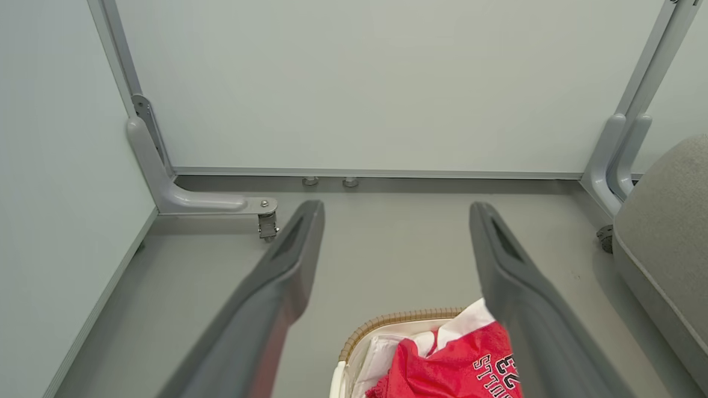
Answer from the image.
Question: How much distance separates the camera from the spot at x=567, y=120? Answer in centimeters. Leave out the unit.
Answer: 74.1

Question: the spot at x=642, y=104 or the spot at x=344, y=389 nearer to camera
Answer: spot at x=344, y=389

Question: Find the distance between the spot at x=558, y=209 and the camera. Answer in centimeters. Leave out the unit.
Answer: 84.2

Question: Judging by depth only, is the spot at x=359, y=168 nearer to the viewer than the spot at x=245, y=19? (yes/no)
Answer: No.

